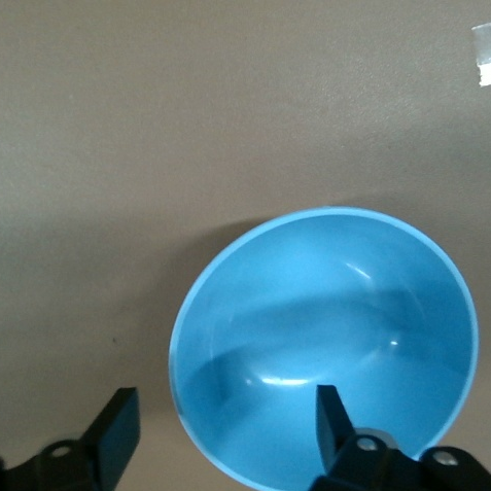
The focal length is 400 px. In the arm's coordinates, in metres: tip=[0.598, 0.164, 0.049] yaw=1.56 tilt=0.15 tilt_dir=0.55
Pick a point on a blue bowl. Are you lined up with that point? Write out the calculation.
Blue bowl: at (343, 297)
Spot straight below the gripper: (226, 352)
Error right in the picture ≈ 0.064 m
Error up in the picture ≈ 0.025 m
Picture right, in the arm's axes = (cos(yaw), sin(yaw)) = (cos(1.56), sin(1.56)) = (0.011, 1.000)
Picture up, in the arm's axes = (-sin(yaw), cos(yaw)) = (-1.000, 0.011)
Move = error right · picture right + error up · picture up = 0.064 · (0.011, 1.000) + 0.025 · (-1.000, 0.011) = (-0.024, 0.064) m
Goal = tip + move = (0.598, 0.164) + (-0.024, 0.064) = (0.574, 0.228) m
Distance to move = √((-0.024)² + 0.064²) = 0.068 m
Lined up (within 0.02 m)? 0.068 ≥ 0.02, so no
